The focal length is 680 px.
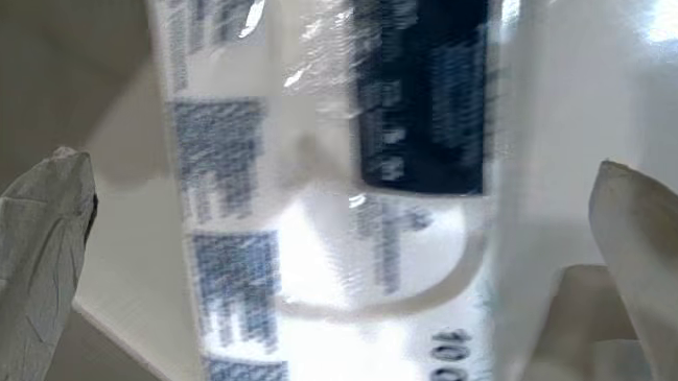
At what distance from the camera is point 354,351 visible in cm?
21.9

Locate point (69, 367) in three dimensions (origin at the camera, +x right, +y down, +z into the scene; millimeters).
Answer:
(-107, 70, 259)

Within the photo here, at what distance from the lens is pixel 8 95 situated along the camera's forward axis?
0.245m

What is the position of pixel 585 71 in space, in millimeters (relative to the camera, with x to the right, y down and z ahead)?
(75, -36, 215)

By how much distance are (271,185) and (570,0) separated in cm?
10.4

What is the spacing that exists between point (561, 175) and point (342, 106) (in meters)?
0.083

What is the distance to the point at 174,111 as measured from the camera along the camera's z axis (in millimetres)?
197

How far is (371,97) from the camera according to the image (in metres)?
0.188

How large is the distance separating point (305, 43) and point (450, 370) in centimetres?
11.2

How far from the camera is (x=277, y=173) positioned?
0.200 meters

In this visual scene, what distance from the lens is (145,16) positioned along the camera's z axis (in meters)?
0.226

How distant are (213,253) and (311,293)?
0.110 feet

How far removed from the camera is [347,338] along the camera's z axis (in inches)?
8.55

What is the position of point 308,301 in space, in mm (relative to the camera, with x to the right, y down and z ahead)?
(-10, 35, 214)

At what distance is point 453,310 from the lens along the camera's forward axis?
8.27 inches

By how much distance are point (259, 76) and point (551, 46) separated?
0.090 m

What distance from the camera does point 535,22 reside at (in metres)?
0.211

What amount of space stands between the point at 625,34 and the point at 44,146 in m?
0.203
